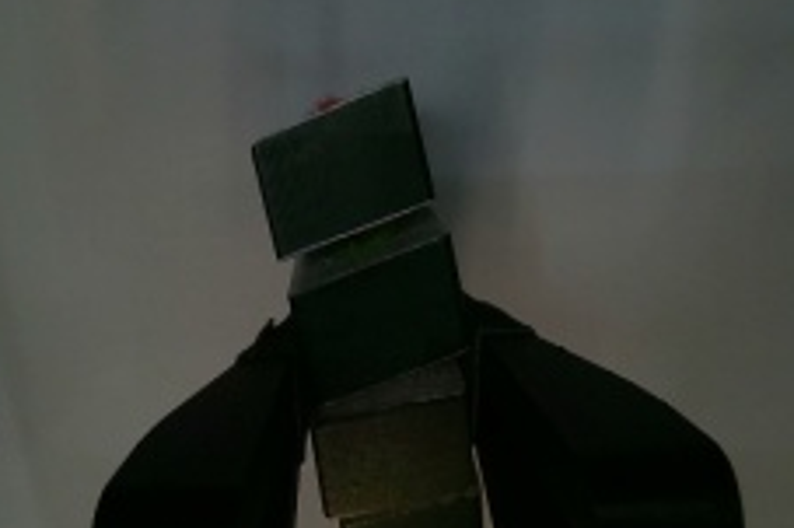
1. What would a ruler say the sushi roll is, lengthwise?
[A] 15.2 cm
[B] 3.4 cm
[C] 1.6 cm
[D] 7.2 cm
[B] 3.4 cm
